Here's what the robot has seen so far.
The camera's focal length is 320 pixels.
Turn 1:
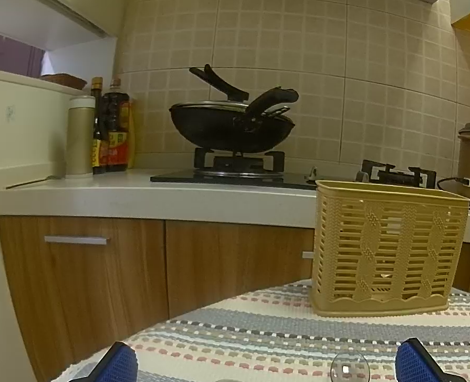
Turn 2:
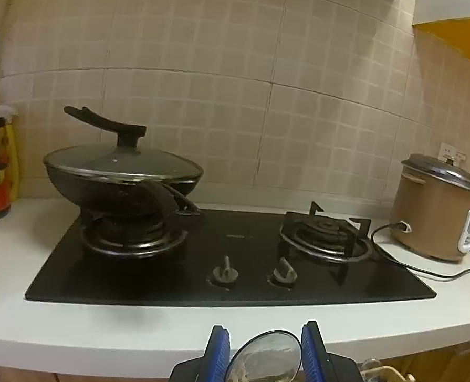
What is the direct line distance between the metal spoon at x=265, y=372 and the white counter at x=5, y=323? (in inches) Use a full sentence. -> From the metal spoon at x=265, y=372 to the white counter at x=5, y=323 it is 15.5 inches.
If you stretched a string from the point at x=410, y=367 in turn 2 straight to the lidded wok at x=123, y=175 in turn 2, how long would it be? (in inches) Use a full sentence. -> The point at x=410, y=367 in turn 2 and the lidded wok at x=123, y=175 in turn 2 sit about 23.4 inches from each other.
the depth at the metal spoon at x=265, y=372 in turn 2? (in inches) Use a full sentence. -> The metal spoon at x=265, y=372 in turn 2 has a depth from the camera of 4.2 inches.
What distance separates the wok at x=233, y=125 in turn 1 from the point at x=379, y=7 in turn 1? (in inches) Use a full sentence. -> The vector from the wok at x=233, y=125 in turn 1 to the point at x=379, y=7 in turn 1 has a length of 31.8 inches.
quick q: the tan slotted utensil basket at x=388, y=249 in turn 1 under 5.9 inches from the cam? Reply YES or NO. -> NO
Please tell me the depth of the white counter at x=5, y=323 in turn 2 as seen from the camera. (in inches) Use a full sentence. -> The distance between the lens and the white counter at x=5, y=323 in turn 2 is 12.6 inches.
